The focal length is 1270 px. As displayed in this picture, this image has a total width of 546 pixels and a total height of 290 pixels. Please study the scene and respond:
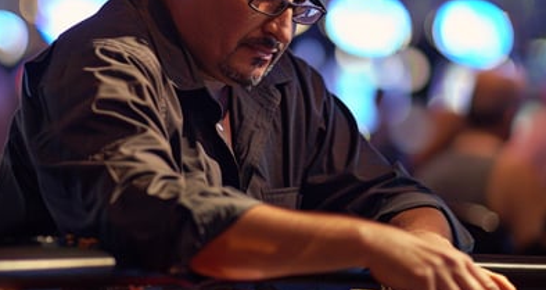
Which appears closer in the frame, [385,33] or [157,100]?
[157,100]

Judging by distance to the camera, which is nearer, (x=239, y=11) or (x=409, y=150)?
(x=239, y=11)

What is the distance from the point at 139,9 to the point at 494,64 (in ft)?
32.4

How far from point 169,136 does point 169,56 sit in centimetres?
24

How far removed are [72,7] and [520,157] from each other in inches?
226

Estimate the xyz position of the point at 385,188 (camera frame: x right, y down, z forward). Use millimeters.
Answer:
(276, 105, 3111)

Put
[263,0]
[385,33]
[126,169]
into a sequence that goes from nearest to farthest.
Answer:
1. [126,169]
2. [263,0]
3. [385,33]

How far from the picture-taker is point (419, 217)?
2927mm

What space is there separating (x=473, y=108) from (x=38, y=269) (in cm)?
517

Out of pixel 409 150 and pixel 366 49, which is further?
pixel 366 49

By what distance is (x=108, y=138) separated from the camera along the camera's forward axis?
2.27 metres

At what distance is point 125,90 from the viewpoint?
2.38 m

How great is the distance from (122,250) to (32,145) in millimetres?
360

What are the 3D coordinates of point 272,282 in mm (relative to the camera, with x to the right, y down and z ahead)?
(-1, 296, 2750)

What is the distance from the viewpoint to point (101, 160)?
2242mm

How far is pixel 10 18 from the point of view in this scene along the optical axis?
1193 centimetres

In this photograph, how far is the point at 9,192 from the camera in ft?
8.95

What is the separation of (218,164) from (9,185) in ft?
1.51

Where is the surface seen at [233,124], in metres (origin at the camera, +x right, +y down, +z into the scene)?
(-0.09, -0.05, 2.99)

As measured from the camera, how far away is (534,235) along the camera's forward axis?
671 centimetres

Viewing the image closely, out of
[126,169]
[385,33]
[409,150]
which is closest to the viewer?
[126,169]

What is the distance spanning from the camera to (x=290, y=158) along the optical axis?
10.3ft

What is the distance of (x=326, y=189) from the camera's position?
318 centimetres
